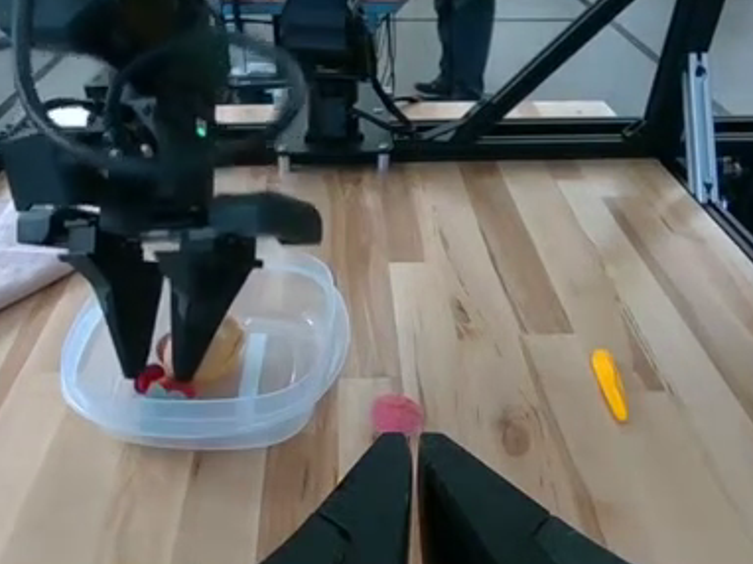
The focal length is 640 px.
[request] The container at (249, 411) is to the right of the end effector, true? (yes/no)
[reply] No
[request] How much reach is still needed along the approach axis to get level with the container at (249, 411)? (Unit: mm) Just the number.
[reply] 252
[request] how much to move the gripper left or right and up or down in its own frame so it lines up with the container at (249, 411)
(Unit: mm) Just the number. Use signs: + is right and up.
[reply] (-81, -107)
